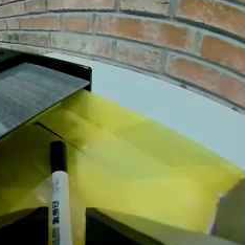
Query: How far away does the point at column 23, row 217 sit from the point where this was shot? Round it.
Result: About 3 inches.
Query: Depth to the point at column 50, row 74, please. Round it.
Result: The camera is 7 inches from the point at column 50, row 74.
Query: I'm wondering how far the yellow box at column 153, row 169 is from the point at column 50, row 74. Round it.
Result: They're about 7 inches apart.
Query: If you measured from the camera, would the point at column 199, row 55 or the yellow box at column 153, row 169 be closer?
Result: The yellow box at column 153, row 169 is closest.
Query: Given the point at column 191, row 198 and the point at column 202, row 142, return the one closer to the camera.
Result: The point at column 191, row 198 is closer.
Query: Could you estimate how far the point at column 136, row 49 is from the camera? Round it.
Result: Approximately 14 inches.
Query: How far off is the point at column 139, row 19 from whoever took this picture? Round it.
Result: Somewhere near 13 inches.
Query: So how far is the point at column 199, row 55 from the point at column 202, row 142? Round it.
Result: My estimate is 7 inches.
